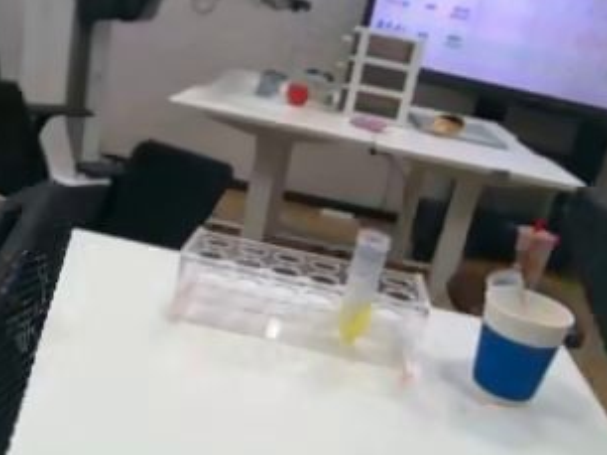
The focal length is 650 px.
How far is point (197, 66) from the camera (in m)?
3.406
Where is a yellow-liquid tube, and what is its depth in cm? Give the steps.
Position in the image: (364, 291)
Endpoints: (345, 340), (376, 231)
Apparent size = sqrt((376 - 345)^2 + (340 - 231)^2) = 113 px
Actual size ≈ 10.9 cm
Distance = focal length * actual size / apparent size = 650 * 10.9 / 113 = 62.7 cm
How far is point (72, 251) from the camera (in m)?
0.736
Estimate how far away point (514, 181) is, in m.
1.748
